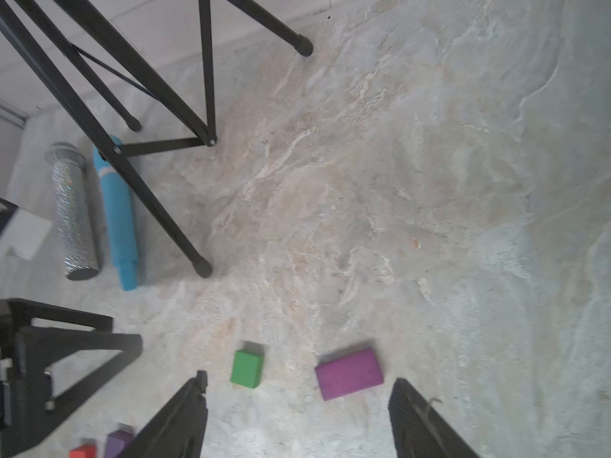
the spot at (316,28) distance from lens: 37.2 cm
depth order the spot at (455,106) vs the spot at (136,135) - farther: The spot at (136,135)
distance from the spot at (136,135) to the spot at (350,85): 35.3 cm
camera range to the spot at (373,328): 25.6 cm
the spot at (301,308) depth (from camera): 28.4 cm
